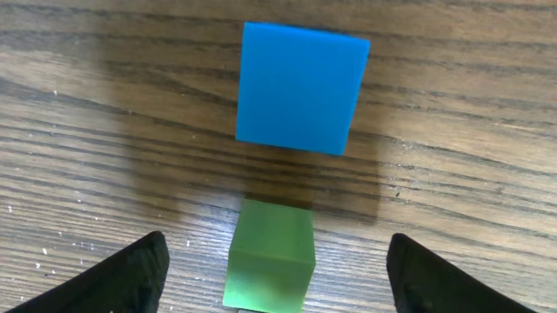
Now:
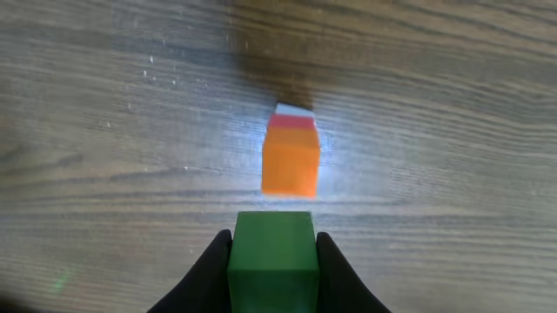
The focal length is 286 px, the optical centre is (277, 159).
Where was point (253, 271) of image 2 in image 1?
on the gripper
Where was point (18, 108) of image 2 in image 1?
out of view
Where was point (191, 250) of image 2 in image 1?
out of view
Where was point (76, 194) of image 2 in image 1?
out of view
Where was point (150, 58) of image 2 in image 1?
[44, 250]
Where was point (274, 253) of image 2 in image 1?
on the gripper
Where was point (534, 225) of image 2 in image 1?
out of view
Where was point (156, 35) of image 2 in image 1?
[47, 223]
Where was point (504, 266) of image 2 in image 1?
out of view
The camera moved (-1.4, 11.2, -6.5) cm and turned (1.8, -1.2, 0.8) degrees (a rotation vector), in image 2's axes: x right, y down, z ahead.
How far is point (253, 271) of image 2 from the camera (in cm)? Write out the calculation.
In image 1: it moves with the camera, so can't triangulate
Depth ≈ 7.7 cm
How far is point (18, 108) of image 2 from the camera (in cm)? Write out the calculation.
In image 1: out of view, so can't triangulate
Depth ≈ 20.8 cm
